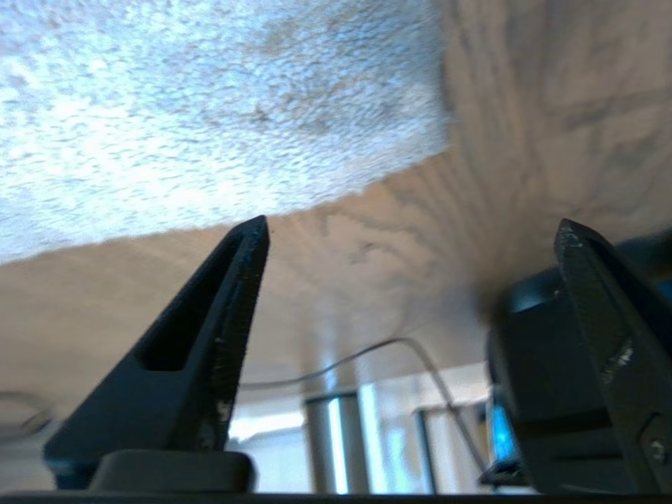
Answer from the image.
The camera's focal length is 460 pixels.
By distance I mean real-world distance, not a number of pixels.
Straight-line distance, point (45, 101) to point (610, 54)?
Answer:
about 10.4 inches
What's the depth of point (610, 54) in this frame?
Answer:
about 8.7 inches
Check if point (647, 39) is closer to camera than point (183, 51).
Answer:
nope
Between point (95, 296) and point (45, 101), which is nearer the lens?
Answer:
point (45, 101)
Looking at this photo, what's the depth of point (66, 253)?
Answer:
about 13.4 inches
